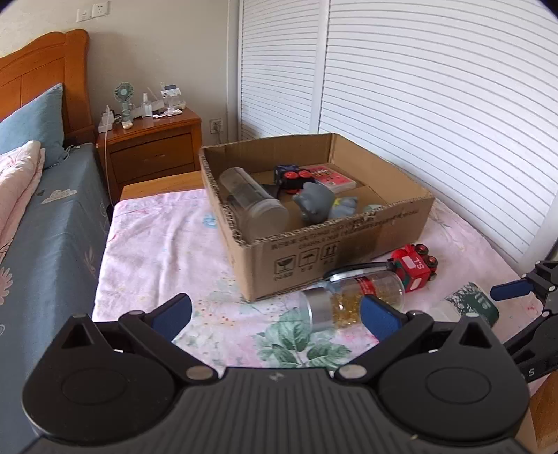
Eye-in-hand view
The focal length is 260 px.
Prompt: So how far is the capsule bottle at (348,300) from the spot at (134,261)?
Response: 24.7 cm

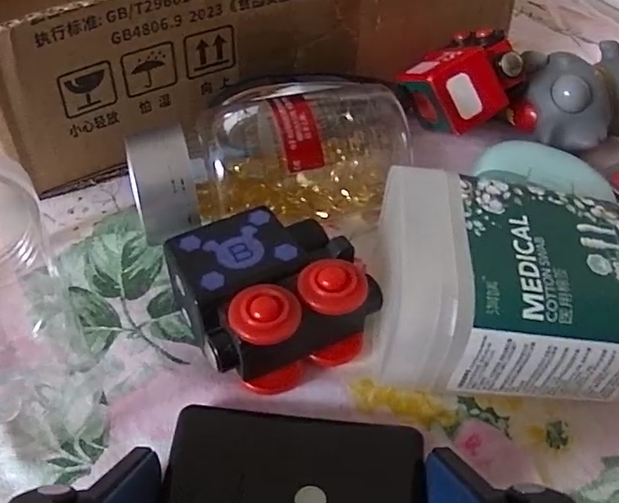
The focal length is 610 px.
Prompt: So how far is the open cardboard box at (219,4) from the capsule jar at (293,151)?
Response: 6.9 cm

